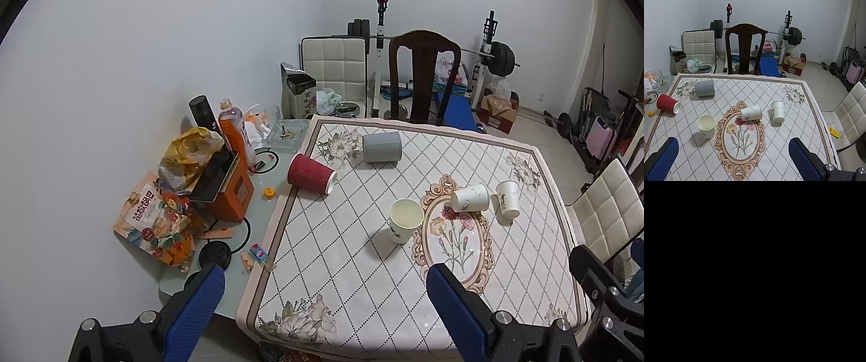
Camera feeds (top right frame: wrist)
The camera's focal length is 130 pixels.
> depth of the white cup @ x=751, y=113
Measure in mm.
589 mm
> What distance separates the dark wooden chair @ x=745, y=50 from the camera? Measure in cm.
141.0 cm
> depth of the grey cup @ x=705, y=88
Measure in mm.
657 mm
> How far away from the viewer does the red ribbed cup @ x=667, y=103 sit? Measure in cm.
53.9 cm
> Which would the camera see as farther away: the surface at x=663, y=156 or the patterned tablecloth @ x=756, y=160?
The patterned tablecloth @ x=756, y=160
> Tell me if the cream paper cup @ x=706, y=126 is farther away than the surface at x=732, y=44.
No
